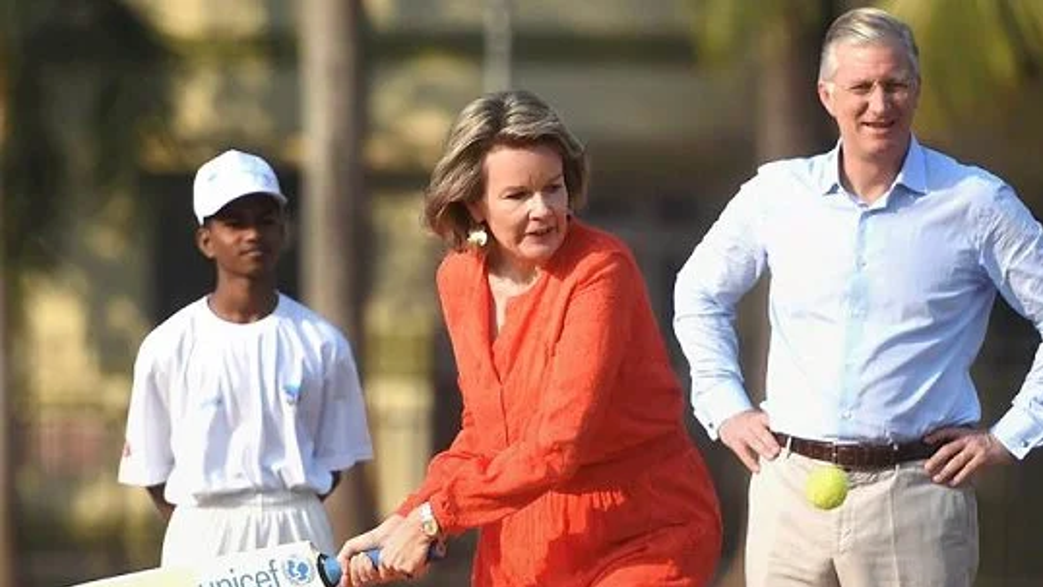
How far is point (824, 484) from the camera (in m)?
16.250
